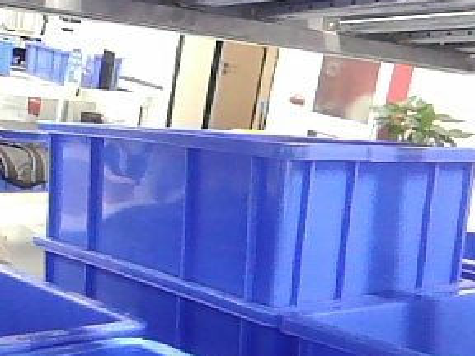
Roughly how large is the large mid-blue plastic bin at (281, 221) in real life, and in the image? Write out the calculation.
Physical size ≈ 49.2 cm
Edges: (50, 206), (463, 233)
Size in the image = √((463 - 50)² + (233 - 206)²) = 414 px
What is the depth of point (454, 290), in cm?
87.6
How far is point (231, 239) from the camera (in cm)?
78.8
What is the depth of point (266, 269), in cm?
75.7
